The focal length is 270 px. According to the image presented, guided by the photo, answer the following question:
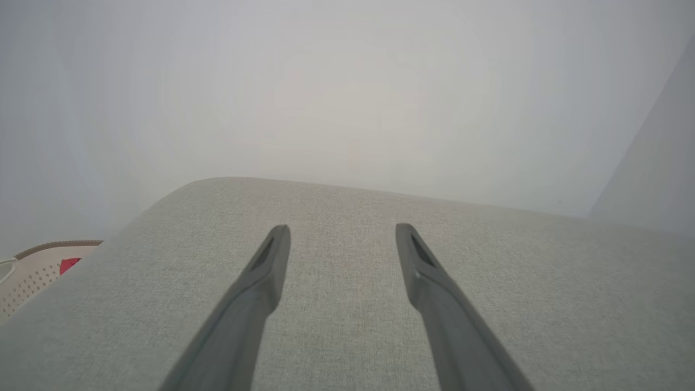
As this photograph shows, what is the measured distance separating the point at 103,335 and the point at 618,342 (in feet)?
1.525

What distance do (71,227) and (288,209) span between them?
0.889 meters

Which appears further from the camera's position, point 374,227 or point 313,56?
point 313,56

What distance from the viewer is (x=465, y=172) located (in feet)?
2.276

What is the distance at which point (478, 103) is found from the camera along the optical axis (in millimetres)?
617

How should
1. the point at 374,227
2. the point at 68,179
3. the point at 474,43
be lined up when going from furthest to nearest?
the point at 68,179 > the point at 474,43 > the point at 374,227

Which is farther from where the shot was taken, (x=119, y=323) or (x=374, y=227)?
(x=374, y=227)

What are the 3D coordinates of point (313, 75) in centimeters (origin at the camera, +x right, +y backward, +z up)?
(-8.0, -60.1, 24.8)

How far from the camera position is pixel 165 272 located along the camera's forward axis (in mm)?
275

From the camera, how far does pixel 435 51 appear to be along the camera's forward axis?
0.566 metres

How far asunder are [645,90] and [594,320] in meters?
0.654

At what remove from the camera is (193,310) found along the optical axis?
0.235 metres

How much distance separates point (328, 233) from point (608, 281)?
0.351 metres

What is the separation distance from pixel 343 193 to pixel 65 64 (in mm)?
750

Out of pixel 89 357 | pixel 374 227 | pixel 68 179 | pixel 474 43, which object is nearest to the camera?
pixel 89 357

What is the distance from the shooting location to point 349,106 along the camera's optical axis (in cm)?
63.2

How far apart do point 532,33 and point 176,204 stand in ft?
2.463

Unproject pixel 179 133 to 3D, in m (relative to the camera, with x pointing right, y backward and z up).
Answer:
(-0.438, -0.677, 0.134)

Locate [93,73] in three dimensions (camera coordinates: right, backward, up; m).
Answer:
(-0.616, -0.609, 0.269)

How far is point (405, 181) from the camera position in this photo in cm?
71.2

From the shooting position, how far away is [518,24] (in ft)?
1.758

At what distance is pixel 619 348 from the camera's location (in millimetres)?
234

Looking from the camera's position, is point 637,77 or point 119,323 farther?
point 637,77
